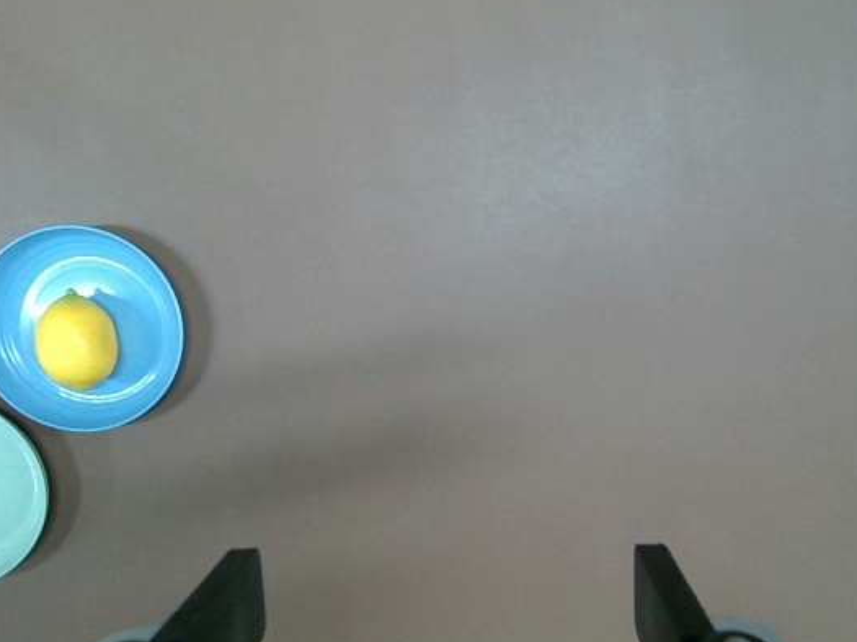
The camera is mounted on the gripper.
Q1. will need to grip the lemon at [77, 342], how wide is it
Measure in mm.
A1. Something like 78 mm.

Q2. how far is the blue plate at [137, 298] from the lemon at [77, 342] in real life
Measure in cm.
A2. It comes to 6.8 cm.

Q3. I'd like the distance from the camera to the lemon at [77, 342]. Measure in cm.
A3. It's 55.8 cm away.

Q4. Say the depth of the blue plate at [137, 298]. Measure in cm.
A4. About 60.3 cm.

